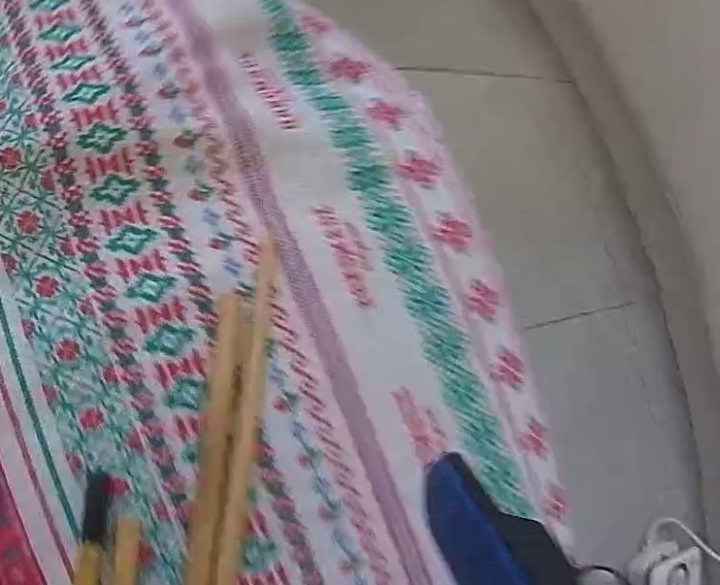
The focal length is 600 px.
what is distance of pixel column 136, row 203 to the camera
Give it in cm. It's about 18.1 centimeters away.
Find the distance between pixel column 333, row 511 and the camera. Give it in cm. It's 18.0 centimeters away.
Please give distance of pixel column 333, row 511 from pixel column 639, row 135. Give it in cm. Approximately 63.7 centimeters.
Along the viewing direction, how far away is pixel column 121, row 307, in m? 0.171 meters or so.
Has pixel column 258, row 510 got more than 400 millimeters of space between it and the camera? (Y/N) N
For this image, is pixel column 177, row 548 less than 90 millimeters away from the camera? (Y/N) N
